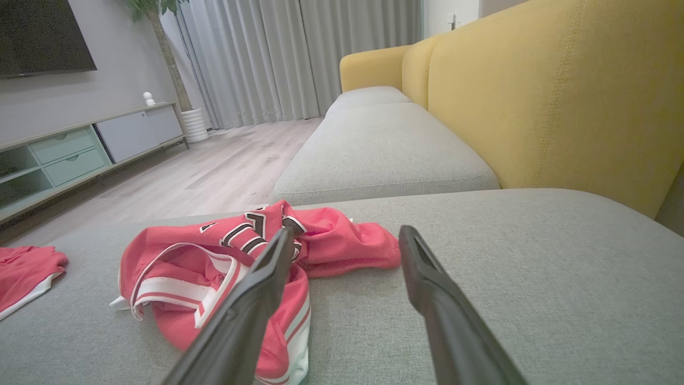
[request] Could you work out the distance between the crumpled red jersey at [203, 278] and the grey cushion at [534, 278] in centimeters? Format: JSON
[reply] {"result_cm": 32.6}
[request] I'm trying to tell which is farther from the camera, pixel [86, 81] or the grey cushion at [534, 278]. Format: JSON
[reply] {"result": "pixel [86, 81]"}
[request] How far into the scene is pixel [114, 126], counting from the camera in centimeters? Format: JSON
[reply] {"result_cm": 201.2}
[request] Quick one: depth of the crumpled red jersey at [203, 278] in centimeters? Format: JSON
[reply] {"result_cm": 25.8}
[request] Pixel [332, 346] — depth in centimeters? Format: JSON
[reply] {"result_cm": 21.7}
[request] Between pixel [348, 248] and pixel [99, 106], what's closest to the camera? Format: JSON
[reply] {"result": "pixel [348, 248]"}
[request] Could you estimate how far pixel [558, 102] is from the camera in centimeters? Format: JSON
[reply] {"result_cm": 46.0}
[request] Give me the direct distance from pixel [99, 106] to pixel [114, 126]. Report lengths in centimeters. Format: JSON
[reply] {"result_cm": 50.6}
